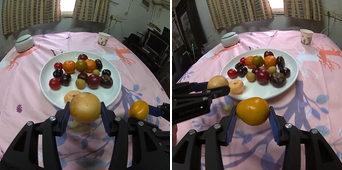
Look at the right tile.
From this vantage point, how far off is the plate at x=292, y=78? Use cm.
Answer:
22.6 cm.
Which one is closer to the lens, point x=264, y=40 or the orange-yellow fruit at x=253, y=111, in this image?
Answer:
The orange-yellow fruit at x=253, y=111.
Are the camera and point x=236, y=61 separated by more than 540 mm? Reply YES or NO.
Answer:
NO.
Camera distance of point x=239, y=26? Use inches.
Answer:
44.1 in.
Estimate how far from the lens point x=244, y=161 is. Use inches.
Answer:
5.0 in.
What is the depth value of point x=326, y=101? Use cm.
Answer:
17.9 cm.
